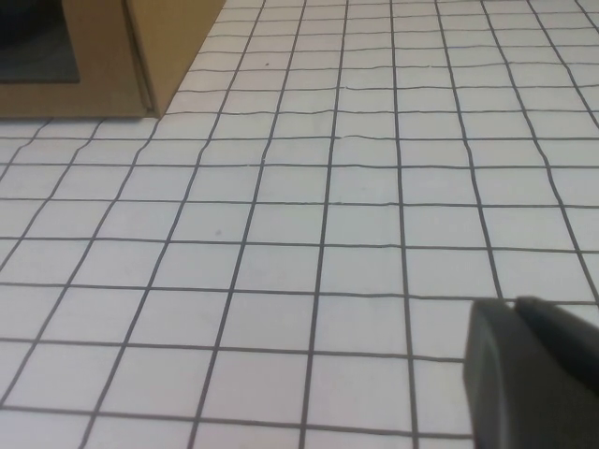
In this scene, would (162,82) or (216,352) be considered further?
(162,82)

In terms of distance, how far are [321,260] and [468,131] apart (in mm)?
175

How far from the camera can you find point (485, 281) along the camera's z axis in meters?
0.311

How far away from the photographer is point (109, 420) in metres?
0.263

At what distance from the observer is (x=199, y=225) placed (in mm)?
365

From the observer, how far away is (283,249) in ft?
1.122

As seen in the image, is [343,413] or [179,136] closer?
[343,413]

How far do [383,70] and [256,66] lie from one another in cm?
11.9

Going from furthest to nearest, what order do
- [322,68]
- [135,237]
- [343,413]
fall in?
[322,68] → [135,237] → [343,413]

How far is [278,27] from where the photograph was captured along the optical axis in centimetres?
60.6

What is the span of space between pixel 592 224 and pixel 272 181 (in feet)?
0.667

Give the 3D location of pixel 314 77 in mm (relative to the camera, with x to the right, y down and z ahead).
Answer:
(21, -139, 513)

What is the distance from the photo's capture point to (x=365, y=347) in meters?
0.283

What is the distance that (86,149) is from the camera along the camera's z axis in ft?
1.462

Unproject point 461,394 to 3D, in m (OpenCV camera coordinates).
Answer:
(0.078, 0.075, 0.260)

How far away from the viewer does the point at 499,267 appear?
0.318 m

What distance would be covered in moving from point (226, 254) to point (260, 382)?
9.4cm

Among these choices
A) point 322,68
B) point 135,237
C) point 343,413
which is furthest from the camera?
point 322,68

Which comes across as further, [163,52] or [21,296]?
[163,52]

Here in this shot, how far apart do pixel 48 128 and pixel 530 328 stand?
46.0 centimetres

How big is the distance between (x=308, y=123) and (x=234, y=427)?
0.868ft

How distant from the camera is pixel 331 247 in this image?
0.340 meters

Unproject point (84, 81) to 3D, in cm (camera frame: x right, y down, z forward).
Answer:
(-16.5, -11.9, 45.4)
